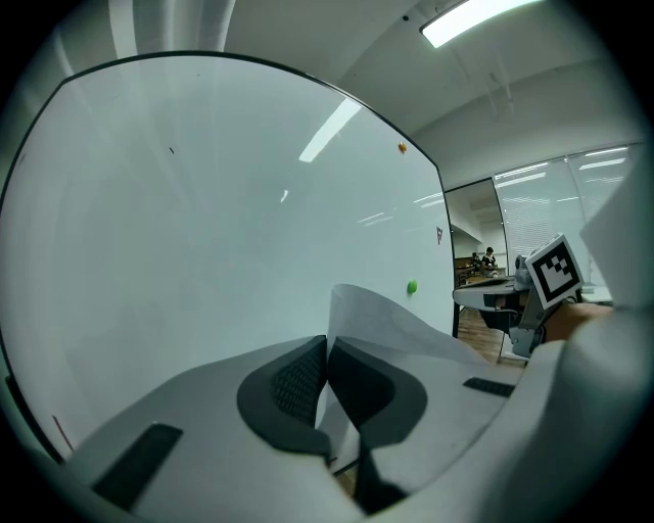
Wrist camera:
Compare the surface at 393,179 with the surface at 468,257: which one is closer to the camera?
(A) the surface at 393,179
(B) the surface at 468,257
(A)
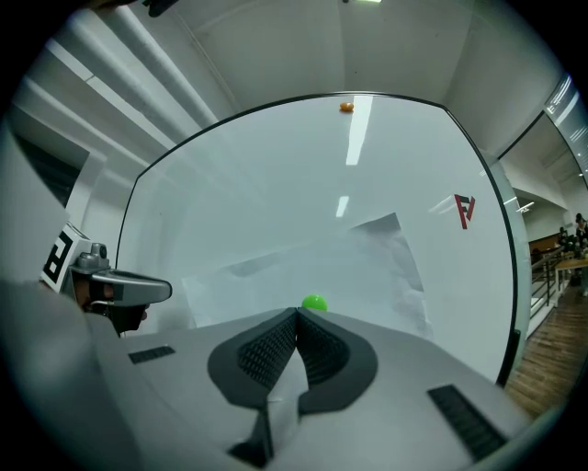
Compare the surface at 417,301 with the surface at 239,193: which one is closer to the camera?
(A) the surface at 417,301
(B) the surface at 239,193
(A)
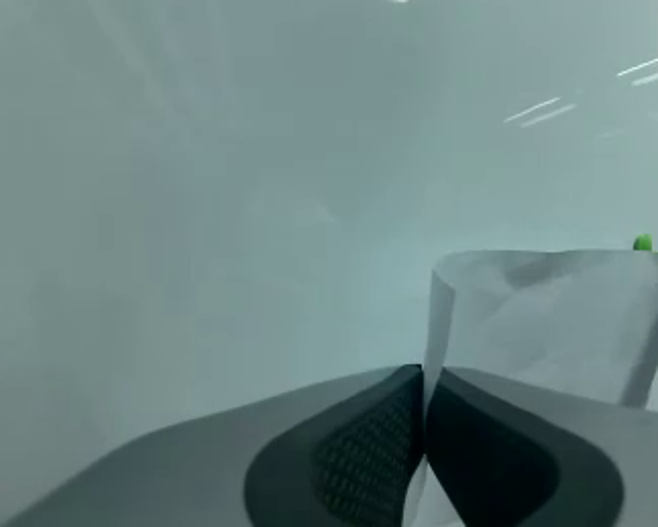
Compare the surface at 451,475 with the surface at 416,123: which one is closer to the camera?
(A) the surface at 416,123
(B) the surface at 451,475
(B)
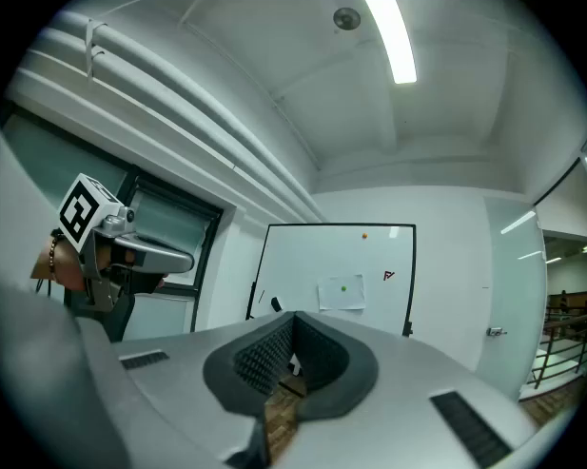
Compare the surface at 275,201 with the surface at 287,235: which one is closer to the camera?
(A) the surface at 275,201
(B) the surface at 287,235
(B)
